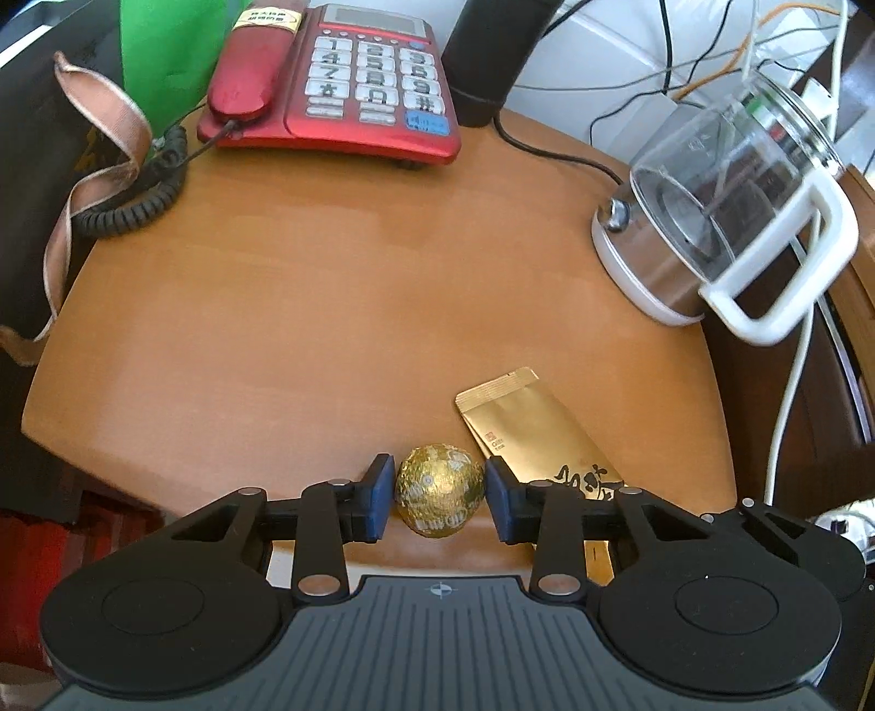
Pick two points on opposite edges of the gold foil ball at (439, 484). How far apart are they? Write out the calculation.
Physical size ≈ 3.5 cm
Edge pixels: (439, 443), (439, 538)
Apparent size = 538 - 443 = 95 px
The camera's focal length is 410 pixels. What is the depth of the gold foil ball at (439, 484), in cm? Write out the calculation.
Depth = focal length * physical size / apparent size = 410 * 3.5 / 95 = 15.1 cm
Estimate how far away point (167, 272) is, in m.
0.183
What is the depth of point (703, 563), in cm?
5.7
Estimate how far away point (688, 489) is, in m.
0.248
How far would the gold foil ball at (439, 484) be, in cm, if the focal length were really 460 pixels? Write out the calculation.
Depth = focal length * physical size / apparent size = 460 * 3.5 / 95 = 16.9 cm
